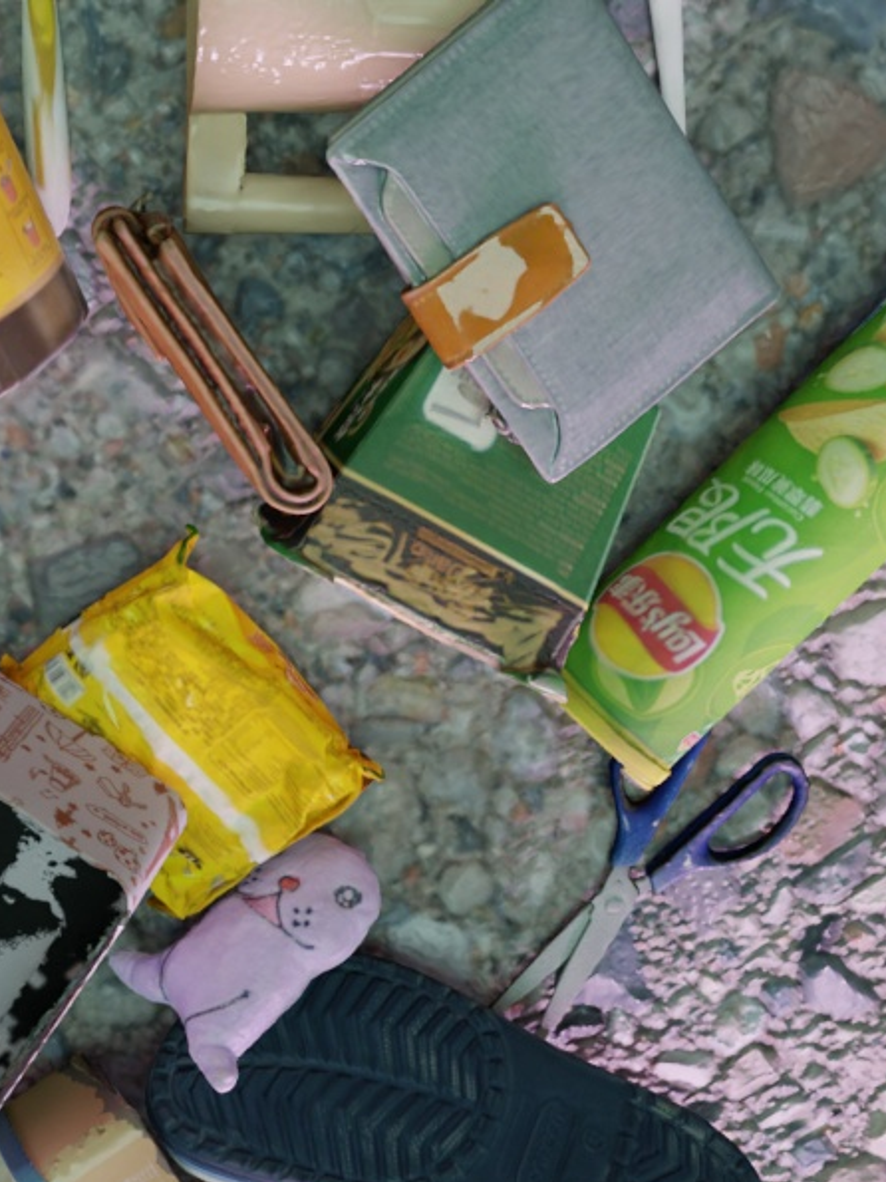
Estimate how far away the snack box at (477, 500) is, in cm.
64.0
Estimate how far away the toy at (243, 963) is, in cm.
72.4
